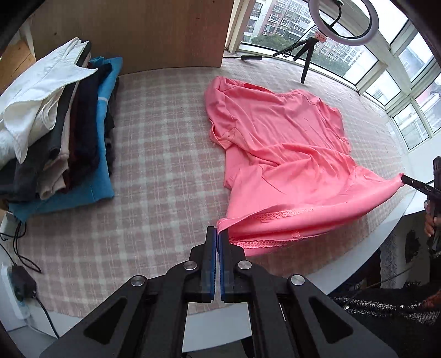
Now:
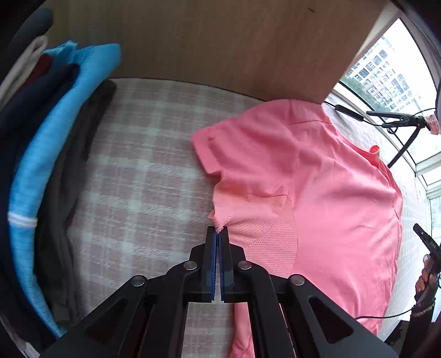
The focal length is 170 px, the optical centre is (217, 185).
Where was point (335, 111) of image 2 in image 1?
[253, 63]
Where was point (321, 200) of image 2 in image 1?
[247, 99]
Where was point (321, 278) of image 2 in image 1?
[266, 133]
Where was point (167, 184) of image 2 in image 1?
[169, 107]
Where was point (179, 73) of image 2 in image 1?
[157, 69]
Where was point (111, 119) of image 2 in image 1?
[131, 93]
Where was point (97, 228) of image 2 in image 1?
[139, 131]
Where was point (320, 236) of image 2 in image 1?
[253, 113]
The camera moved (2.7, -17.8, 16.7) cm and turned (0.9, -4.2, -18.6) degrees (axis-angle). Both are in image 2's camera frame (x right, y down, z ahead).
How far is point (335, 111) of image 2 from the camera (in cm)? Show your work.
Same point in image 1: (253, 63)
Lens distortion: too large to triangulate
Depth by eye ~ 26.4 cm
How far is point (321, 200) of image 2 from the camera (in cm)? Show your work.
Same point in image 1: (247, 99)
Lens distortion: too large to triangulate
Depth by eye ~ 18.1 cm
